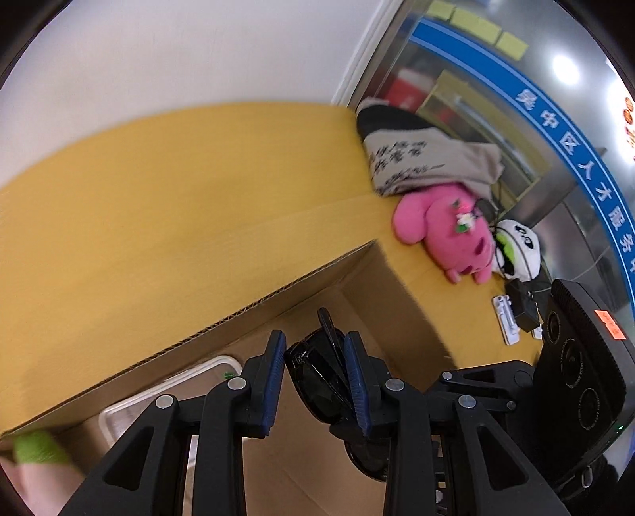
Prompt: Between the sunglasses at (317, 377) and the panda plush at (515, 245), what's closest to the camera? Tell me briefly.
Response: The sunglasses is closest.

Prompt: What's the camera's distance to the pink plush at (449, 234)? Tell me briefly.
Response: 33.3 centimeters or so.

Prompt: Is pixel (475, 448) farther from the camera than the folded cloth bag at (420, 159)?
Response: no

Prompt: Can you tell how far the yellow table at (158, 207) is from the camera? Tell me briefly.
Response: Its depth is about 26.1 centimeters.

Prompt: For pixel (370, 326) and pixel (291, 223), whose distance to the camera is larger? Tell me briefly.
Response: Pixel (291, 223) lies farther out.

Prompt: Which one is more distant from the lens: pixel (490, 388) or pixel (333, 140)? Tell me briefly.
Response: Pixel (333, 140) is farther.

